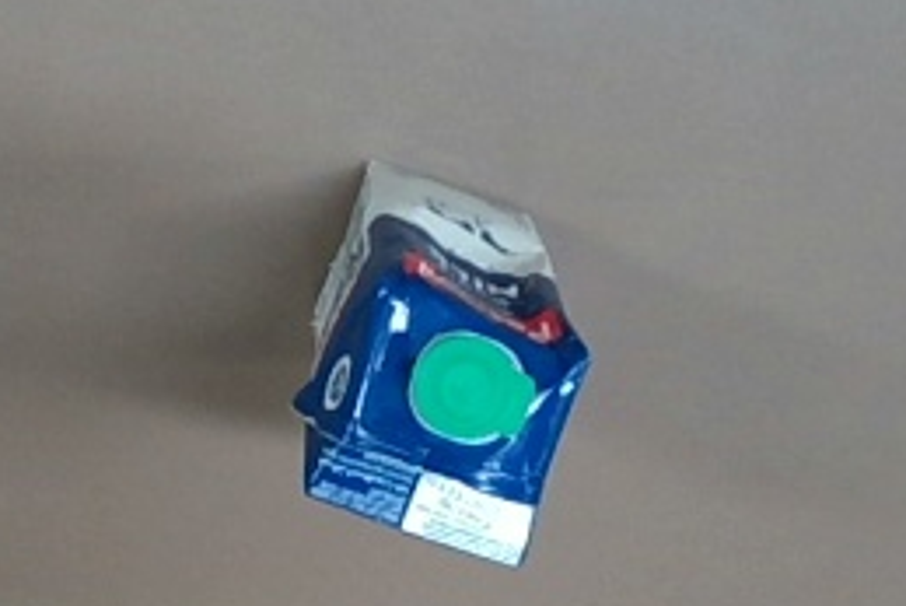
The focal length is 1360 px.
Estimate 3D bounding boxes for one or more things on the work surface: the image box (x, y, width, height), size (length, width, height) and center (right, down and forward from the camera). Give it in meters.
blue milk carton: [294, 161, 294, 403]; [0.084, 0.077, 0.204]; [-0.014, 0.004, 0.495] m

